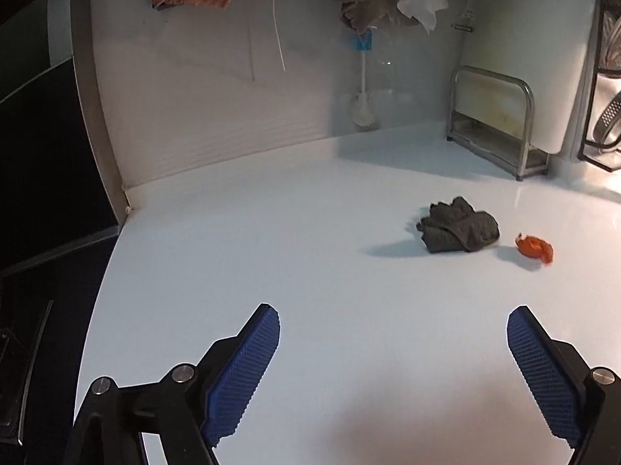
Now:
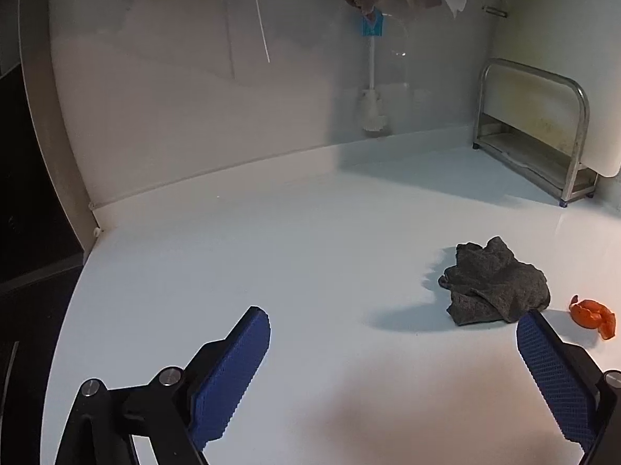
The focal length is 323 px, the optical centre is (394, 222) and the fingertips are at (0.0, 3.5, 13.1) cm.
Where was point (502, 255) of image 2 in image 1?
[463, 207]
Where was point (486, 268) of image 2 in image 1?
[451, 216]
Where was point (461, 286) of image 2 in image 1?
[432, 227]
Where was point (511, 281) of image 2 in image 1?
[467, 219]
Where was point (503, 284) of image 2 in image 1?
[461, 221]
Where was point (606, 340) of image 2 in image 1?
[547, 267]
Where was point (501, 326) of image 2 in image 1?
[464, 254]
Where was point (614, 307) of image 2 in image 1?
[551, 242]
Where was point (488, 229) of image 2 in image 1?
[454, 193]
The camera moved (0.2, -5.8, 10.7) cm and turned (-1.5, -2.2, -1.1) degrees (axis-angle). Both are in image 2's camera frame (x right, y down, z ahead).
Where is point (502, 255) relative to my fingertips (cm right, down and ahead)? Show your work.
Match in image 1: (463, 207)
Lens distortion: small
With the camera's turn undone = (463, 207) rotated by (1.5, 2.2, 1.1) degrees = (477, 200)
Shift in y = 200 - 255 = -55 px
Pixels from centre = 200 - 222 = -22 px
Depth = (focal length * move down - pixels from centre * move ahead) / shift = (323 * (-5.8) - (-22) * 10.7) / (-55) = (-1873.4 - (-235.4)) / (-55) = -1638 / (-55) = 29.8 cm
Right of the camera: about 10.4 cm
Down from the camera: about 3.2 cm
Offset = (right, down, depth) - fingertips = (10.4, 3.2, 29.8) - (0.0, 3.5, 13.1) = (10.4, -0.3, 16.7) cm
Between the fingers? no
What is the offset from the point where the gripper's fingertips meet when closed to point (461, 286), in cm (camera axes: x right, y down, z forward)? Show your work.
Match in image 1: (432, 227)
Lens distortion: small
With the camera's turn undone = (432, 227) rotated by (1.5, 2.2, 1.1) degrees = (445, 219)
Shift in y = 219 - 286 = -67 px
Pixels from centre = 219 - 222 = -3 px
Depth = (focal length * move down - pixels from centre * move ahead) / shift = (323 * (-5.8) - (-3) * 10.7) / (-67) = (-1873.4 - (-32.1)) / (-67) = -1841.3 / (-67) = 27.5 cm
Right of the camera: about 5.9 cm
Down from the camera: about 5.6 cm
Offset = (right, down, depth) - fingertips = (5.9, 5.6, 27.5) - (0.0, 3.5, 13.1) = (5.9, 2.1, 14.4) cm
Between the fingers? no
